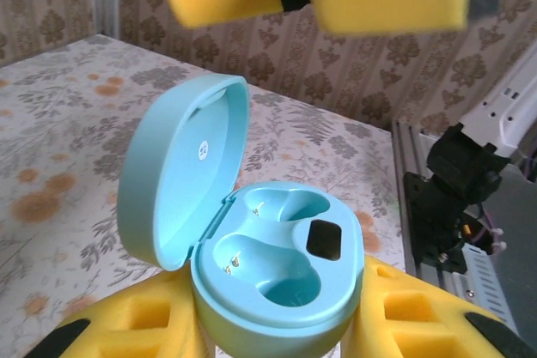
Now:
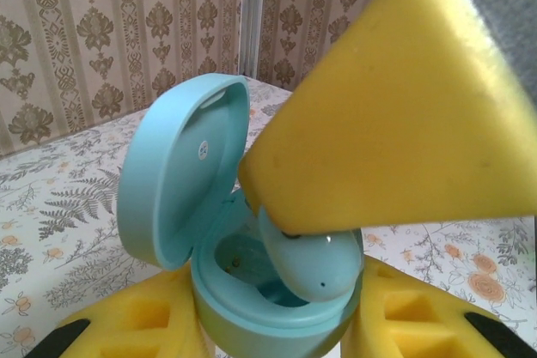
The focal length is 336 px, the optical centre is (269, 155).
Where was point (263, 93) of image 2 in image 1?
[130, 57]
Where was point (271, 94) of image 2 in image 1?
[141, 59]
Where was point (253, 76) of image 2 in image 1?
[116, 36]
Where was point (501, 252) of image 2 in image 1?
[374, 206]
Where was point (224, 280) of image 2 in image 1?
moved
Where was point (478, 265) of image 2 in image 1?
[359, 221]
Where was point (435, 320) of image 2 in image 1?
on the gripper
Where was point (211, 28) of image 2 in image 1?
out of view
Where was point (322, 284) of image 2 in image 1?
moved
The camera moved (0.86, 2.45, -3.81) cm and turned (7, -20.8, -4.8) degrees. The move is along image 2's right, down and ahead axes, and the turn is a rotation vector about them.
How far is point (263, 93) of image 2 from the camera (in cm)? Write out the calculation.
Match in image 1: (130, 57)
Lens distortion: small
With the camera's turn undone = (130, 57) rotated by (-7, 20.8, 4.8) degrees = (267, 101)
Disparity in y = 101 − 93 = 8 px, too small to triangulate
Depth ≈ 83.0 cm
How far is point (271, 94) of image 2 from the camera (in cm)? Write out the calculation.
Match in image 1: (141, 59)
Lens distortion: small
With the camera's turn undone = (141, 59) rotated by (-7, 20.8, 4.8) degrees = (276, 102)
Disparity in y = 102 − 94 = 8 px, too small to triangulate
Depth ≈ 82.5 cm
